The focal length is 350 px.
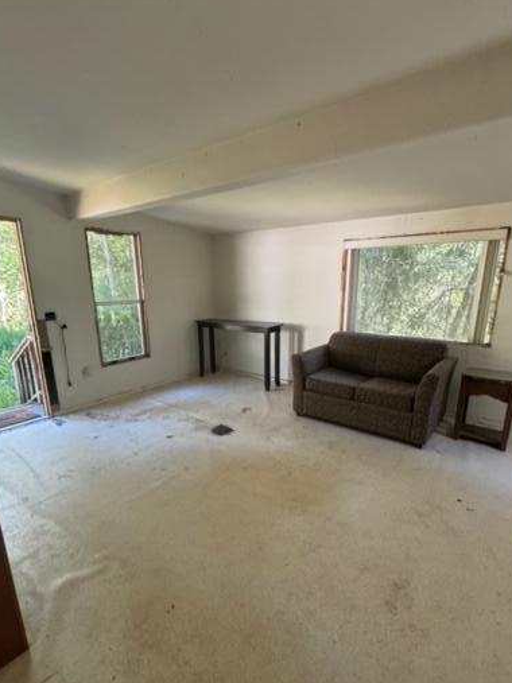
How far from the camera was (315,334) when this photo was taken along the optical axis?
4.39 metres

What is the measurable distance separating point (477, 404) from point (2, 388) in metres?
5.47

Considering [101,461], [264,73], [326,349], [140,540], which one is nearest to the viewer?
[264,73]

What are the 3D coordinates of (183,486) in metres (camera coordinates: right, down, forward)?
(-0.51, 1.03, 2.32)

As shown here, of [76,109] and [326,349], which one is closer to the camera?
[76,109]

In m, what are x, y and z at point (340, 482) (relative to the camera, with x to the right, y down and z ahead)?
(0.59, 1.01, 2.36)

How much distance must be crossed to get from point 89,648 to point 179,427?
2080 mm

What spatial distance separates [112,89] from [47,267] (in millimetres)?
2329

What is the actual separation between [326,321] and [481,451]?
2.12 metres

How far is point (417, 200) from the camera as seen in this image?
302cm

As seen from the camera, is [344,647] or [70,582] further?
[70,582]

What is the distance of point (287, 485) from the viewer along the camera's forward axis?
7.67 ft

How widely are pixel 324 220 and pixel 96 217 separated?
93.5 inches

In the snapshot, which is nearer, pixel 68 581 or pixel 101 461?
pixel 68 581

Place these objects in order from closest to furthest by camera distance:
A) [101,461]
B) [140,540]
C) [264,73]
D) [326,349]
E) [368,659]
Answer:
[368,659], [264,73], [140,540], [101,461], [326,349]

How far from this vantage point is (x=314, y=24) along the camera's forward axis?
1252 mm

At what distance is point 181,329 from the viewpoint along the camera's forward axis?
4944 mm

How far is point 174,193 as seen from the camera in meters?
2.53

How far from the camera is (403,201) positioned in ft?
10.1

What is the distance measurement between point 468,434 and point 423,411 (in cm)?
66

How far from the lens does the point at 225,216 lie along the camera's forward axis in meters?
4.00

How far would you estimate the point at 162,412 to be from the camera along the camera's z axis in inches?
145

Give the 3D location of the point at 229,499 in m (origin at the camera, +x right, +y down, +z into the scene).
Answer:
(-0.17, 1.05, 2.19)
